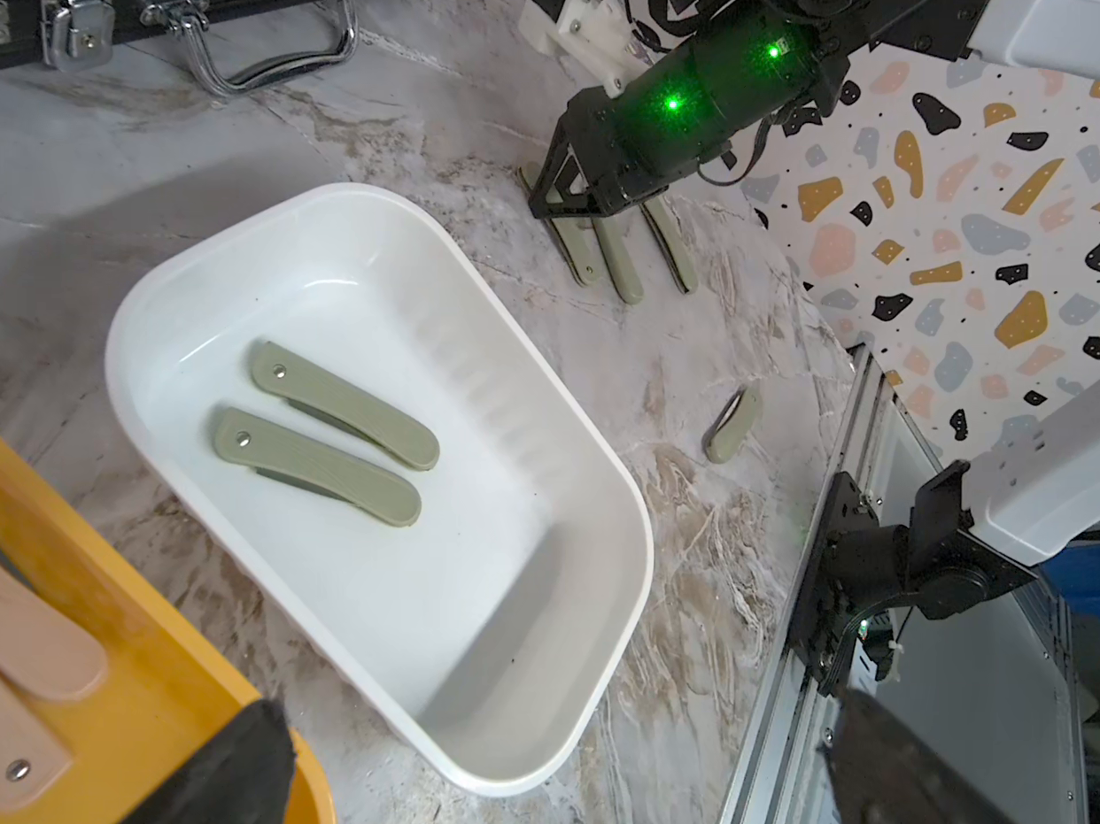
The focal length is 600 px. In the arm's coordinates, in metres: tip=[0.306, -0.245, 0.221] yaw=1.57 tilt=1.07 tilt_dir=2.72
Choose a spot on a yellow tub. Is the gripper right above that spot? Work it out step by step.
Yellow tub: at (166, 691)
Where the gripper would land: (257, 712)
Gap right in the image ≈ -0.035 m
Gap up in the image ≈ 0.006 m
Image right, in the arm's axes = (cos(yaw), sin(yaw)) = (cos(1.57), sin(1.57)) = (0.001, 1.000)
Image up, in the arm's axes = (-sin(yaw), cos(yaw)) = (-1.000, 0.001)
Move = gap right * image right + gap up * image up = -0.035 * (0.001, 1.000) + 0.006 * (-1.000, 0.001) = (-0.006, -0.035) m
New position = tip + move = (0.306, -0.245) + (-0.006, -0.035) = (0.300, -0.280) m
Length of the move = sqrt((-0.006)^2 + (-0.035)^2) = 0.036 m
Lined up (within 0.02 m)? 0.036 >= 0.02, so no
